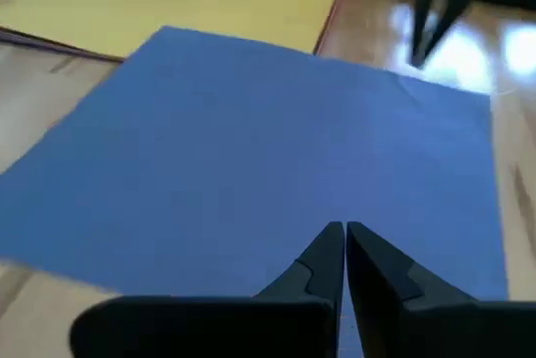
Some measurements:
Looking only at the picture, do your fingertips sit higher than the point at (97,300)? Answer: Yep.
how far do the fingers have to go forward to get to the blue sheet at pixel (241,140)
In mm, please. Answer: 127 mm.
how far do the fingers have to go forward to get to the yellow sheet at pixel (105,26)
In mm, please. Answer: 236 mm.
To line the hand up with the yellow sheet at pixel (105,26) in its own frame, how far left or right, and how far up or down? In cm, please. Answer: Left 21.0 cm, then up 9.1 cm.
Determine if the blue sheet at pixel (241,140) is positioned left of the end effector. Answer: Yep.
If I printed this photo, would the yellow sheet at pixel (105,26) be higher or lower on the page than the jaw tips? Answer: Higher.
